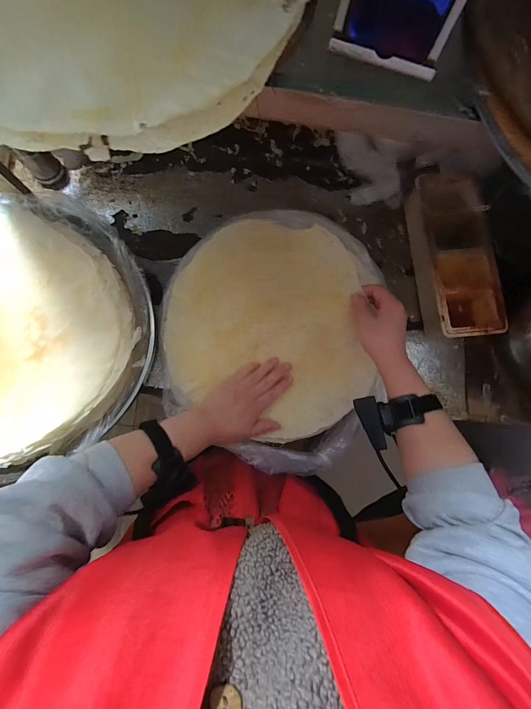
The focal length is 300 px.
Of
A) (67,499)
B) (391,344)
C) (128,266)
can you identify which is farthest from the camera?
(128,266)

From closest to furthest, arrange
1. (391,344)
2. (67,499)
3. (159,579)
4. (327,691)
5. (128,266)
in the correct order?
(327,691)
(159,579)
(67,499)
(391,344)
(128,266)

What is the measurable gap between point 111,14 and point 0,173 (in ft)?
1.036

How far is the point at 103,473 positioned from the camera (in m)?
0.309

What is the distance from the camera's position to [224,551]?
0.216 metres

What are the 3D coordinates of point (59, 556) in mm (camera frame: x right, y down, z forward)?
(-168, 164, 246)

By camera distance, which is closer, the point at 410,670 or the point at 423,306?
the point at 410,670

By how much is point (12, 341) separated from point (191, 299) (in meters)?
0.265

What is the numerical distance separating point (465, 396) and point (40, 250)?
76.4cm

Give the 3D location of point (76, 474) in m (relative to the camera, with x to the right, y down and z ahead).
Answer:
(-0.180, 0.113, 0.285)

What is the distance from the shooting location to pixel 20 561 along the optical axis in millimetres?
223

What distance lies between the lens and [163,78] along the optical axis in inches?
8.81

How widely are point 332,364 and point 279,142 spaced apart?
472 mm

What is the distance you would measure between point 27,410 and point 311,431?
16.01 inches

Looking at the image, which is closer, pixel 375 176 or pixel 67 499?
pixel 67 499

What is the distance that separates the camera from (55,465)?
29.7 cm

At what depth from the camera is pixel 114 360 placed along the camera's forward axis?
1.427ft

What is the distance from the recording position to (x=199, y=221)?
1.868ft

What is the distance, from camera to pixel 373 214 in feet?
1.935

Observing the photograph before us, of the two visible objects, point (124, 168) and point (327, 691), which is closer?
point (327, 691)

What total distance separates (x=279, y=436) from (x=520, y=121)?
44.4 cm

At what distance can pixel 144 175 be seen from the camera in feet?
1.838

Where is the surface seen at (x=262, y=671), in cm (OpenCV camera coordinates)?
(-0.2, 17.7, 17.2)
